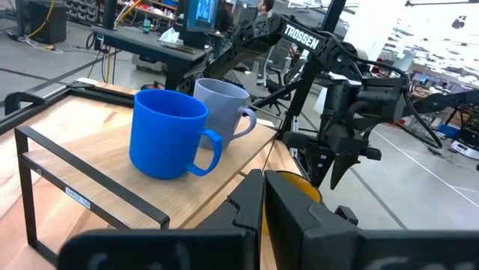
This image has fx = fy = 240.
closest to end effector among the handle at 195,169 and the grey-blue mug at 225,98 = the handle
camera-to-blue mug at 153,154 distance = 28.3 centimetres
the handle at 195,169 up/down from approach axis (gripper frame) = 8.8 centimetres down
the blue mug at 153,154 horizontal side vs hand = left
